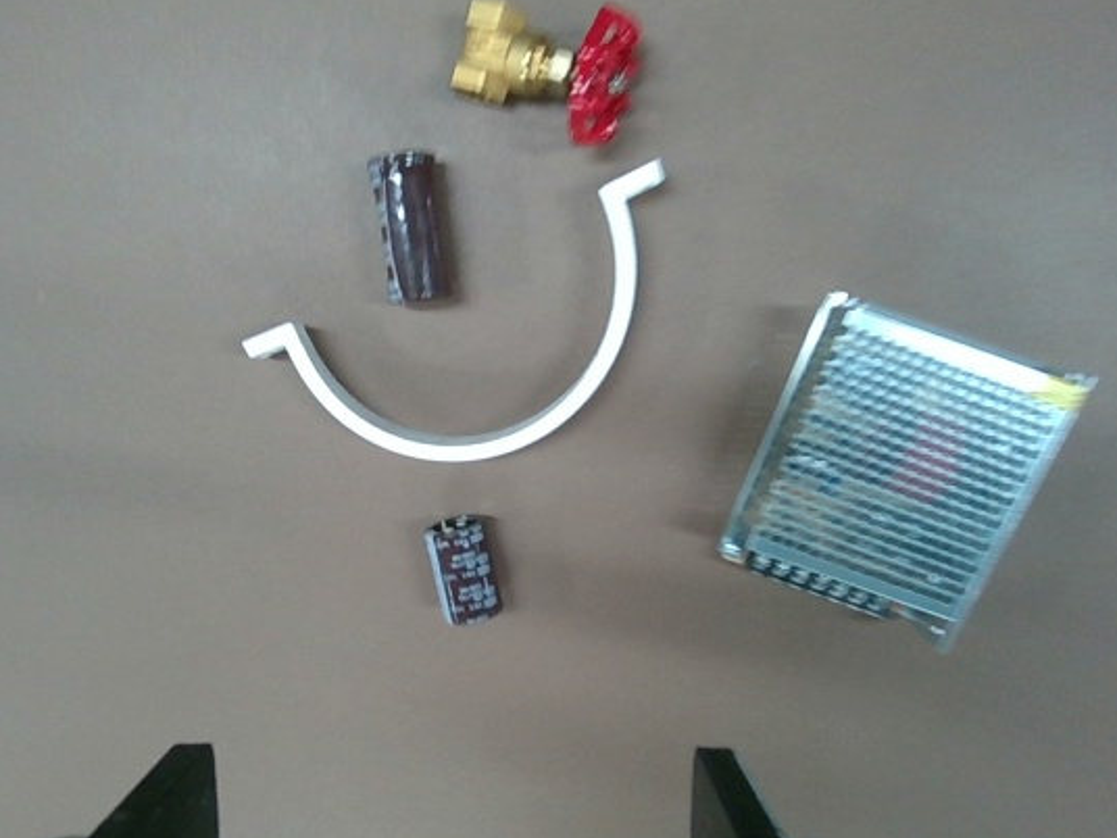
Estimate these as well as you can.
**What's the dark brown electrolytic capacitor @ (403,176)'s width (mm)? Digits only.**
24

